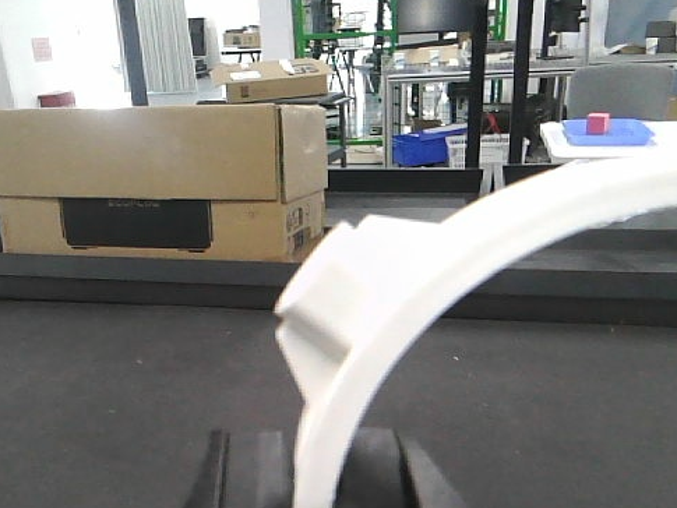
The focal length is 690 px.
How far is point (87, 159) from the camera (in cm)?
102.2
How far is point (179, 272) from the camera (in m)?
1.02
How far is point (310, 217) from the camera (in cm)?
112.6
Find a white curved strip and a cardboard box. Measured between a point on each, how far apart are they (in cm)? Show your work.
White curved strip: at (380, 279), depth ≈ 8.8 cm
Cardboard box: at (165, 182), depth ≈ 100.5 cm
Gap across the image ≈ 26.9 cm
Depth gap = 100.5 − 8.8 = 91.7 cm
Distance = √(gap across the image² + depth gap²) = √(26.9² + 91.7²) = 95.6 cm
